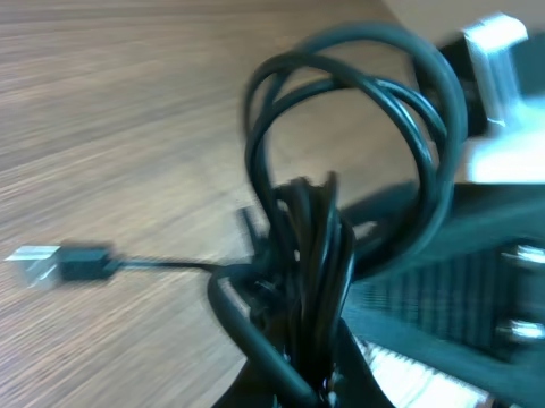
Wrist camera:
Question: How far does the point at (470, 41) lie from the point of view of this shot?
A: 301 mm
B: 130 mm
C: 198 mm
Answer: B

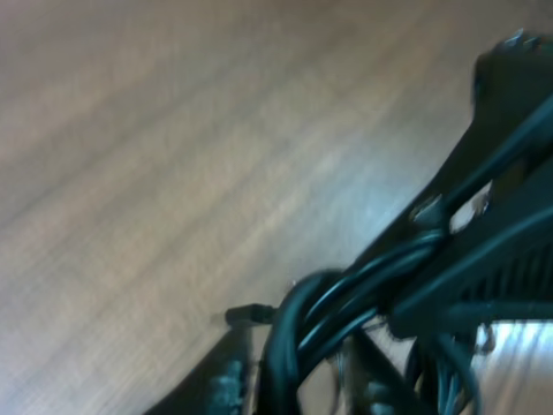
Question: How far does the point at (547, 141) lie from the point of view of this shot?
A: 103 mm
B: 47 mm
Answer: A

